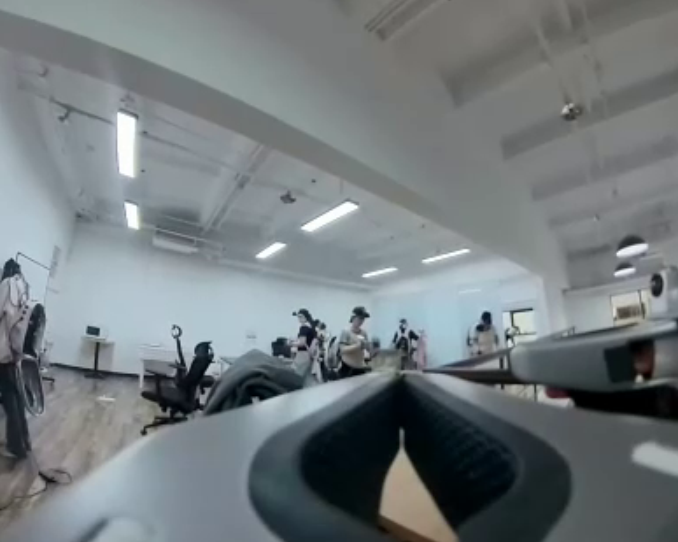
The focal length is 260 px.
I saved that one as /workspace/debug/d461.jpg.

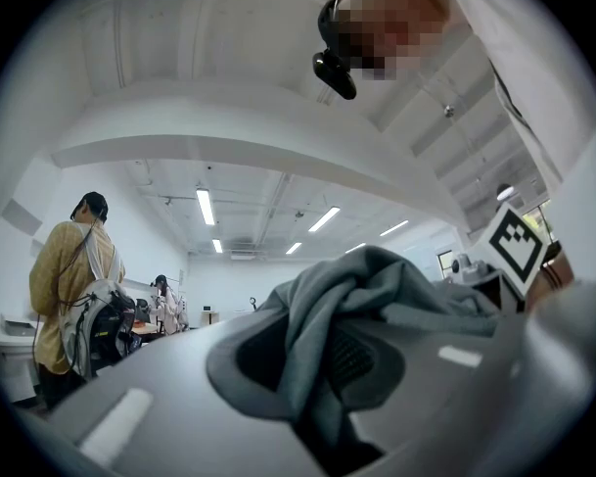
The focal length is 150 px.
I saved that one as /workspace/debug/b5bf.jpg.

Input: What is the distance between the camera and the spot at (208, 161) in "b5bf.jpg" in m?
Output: 1.04 meters
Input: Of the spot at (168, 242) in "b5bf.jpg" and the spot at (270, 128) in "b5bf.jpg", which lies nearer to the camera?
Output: the spot at (270, 128) in "b5bf.jpg"
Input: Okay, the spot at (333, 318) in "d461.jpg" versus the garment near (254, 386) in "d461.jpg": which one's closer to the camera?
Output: the garment near (254, 386) in "d461.jpg"
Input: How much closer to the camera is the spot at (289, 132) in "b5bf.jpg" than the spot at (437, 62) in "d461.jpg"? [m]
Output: 1.02 meters
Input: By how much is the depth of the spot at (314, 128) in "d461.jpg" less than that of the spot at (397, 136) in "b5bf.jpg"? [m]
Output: 1.22 meters
